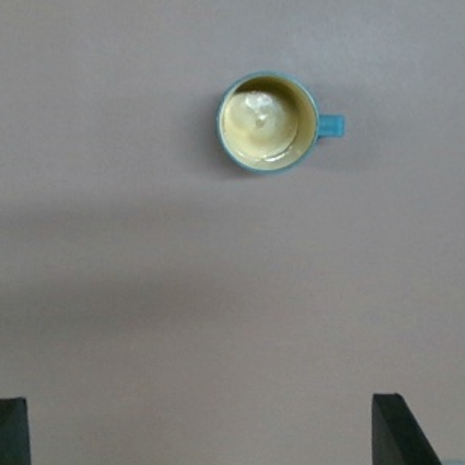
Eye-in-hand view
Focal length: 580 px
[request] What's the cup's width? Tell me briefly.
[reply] 9.2 cm or so.
